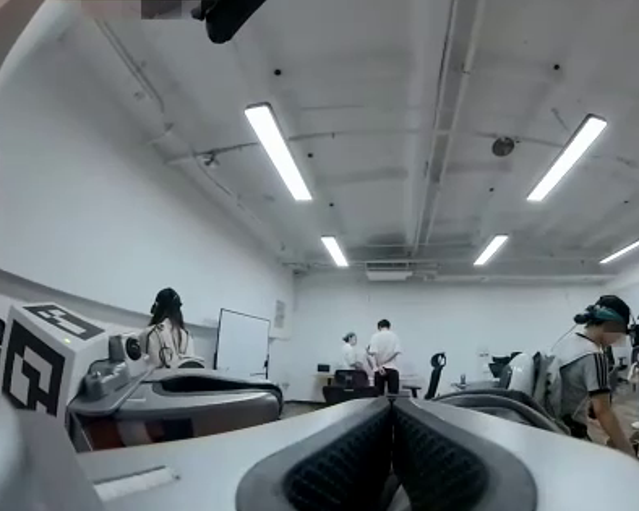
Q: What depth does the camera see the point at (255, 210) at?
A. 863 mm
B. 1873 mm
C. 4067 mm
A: C
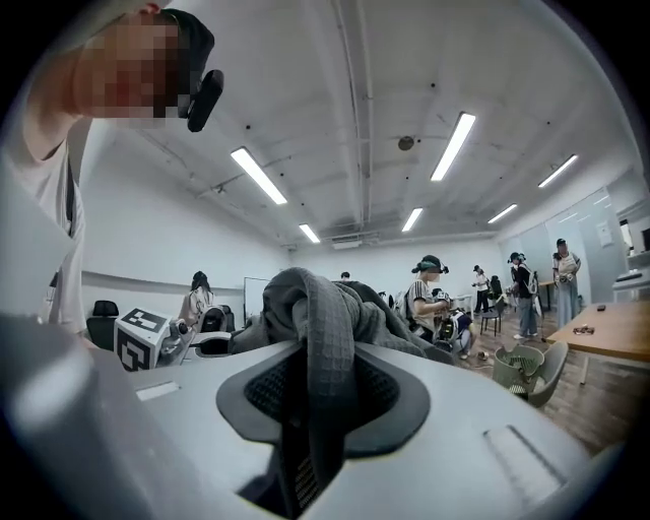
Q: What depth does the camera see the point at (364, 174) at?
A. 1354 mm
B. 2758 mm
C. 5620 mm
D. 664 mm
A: B
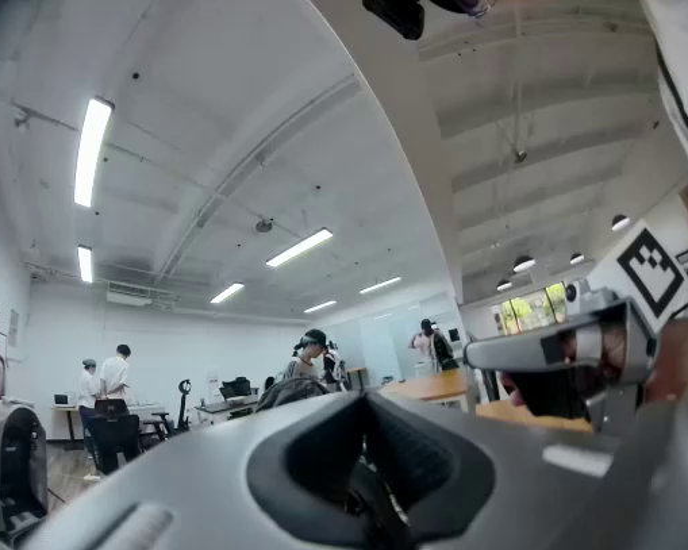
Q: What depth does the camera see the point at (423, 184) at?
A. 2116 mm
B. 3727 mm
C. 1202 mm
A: C
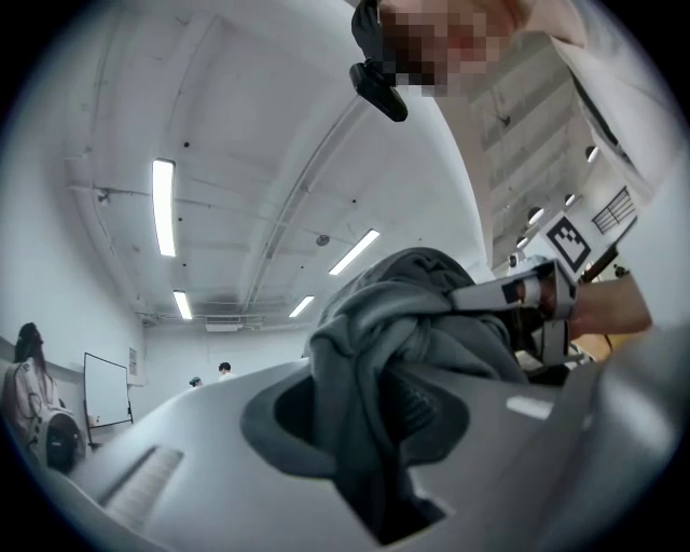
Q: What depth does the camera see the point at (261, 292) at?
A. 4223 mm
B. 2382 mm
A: A
